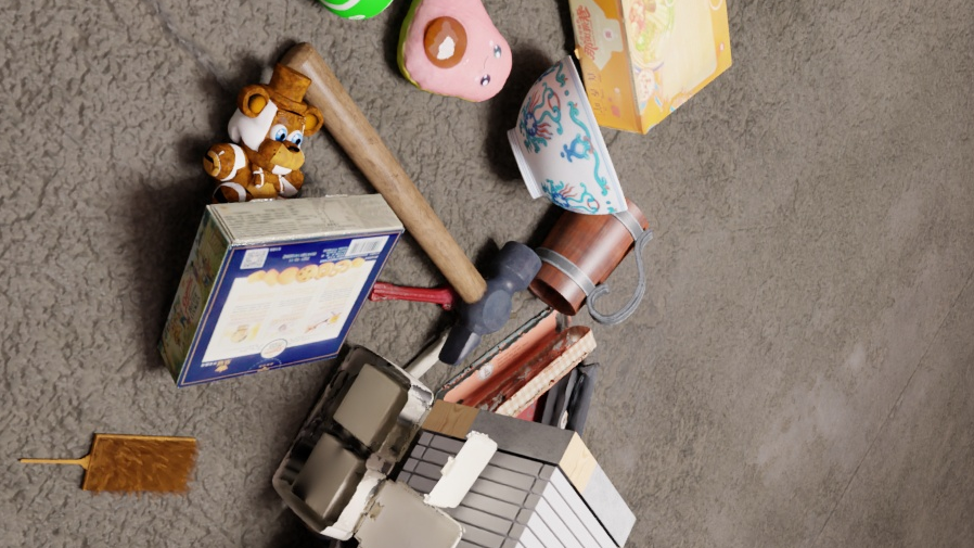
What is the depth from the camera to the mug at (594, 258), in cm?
95.7
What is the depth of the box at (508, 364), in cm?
97.7
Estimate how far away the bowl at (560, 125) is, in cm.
88.3
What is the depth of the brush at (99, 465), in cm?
72.2
